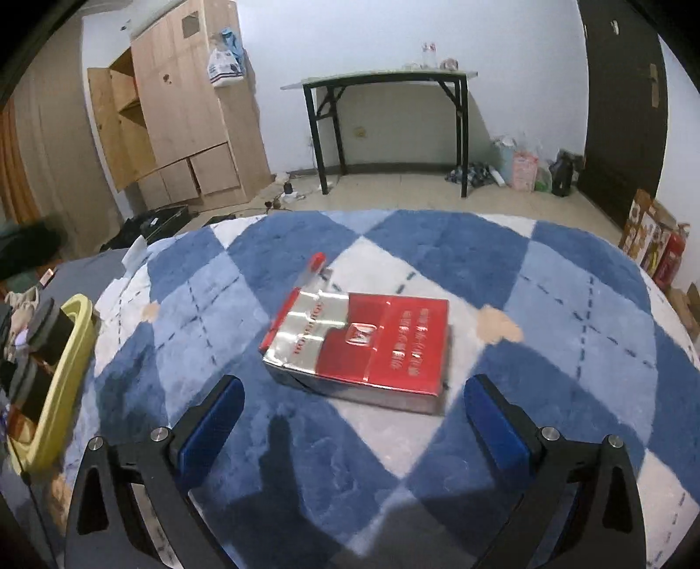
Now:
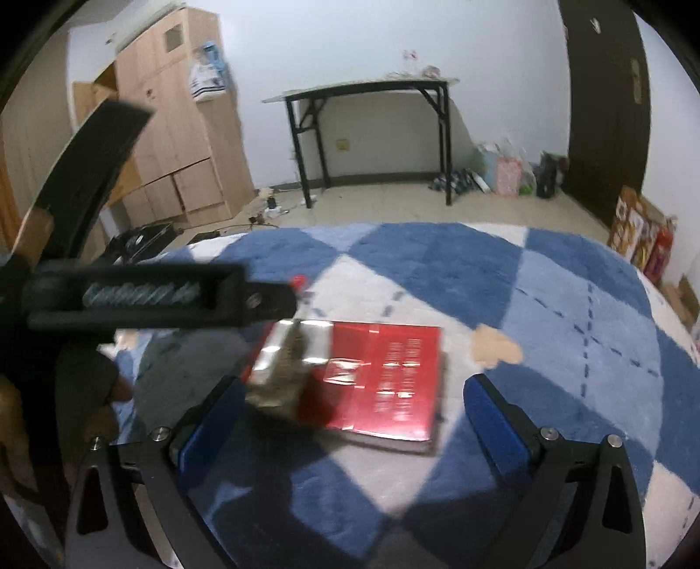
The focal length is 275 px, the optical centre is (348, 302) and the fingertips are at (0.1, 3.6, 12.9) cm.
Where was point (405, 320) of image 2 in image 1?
[417, 295]
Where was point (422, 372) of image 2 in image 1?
[432, 337]
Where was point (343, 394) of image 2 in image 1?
[359, 355]
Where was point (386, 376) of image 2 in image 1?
[399, 338]
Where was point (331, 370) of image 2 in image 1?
[349, 332]
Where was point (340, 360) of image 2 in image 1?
[357, 324]
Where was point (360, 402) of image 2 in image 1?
[375, 361]
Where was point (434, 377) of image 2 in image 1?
[438, 343]
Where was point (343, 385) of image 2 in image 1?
[359, 346]
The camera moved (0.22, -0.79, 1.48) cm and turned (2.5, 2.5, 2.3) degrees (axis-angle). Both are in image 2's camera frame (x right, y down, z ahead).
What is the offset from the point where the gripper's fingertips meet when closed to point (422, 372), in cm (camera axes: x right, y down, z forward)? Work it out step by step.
Match in image 1: (432, 337)
Lens distortion: too large to triangulate
Estimated depth ≈ 12.1 cm
Right of the camera ≈ 3.4 cm
Down from the camera ≈ 3.2 cm
From the fingertips = (right, down, depth) − fingertips = (3.4, 3.2, 12.1) − (0.1, 3.6, 12.9) = (3.3, -0.4, -0.8) cm
Between the fingers? maybe
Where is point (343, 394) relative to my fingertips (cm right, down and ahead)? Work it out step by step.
Match in image 1: (359, 355)
Lens distortion: too large to triangulate
Estimated depth ≈ 12.2 cm
Right of the camera = (x − centre x) × depth / focal length = (343 − 348) × 12.2 / 275 = -0.2 cm
Down from the camera = (y − centre y) × depth / focal length = (394 − 302) × 12.2 / 275 = 4.1 cm
From the fingertips = (right, down, depth) − fingertips = (-0.2, 4.1, 12.2) − (0.1, 3.6, 12.9) = (-0.3, 0.5, -0.7) cm
Between the fingers? yes
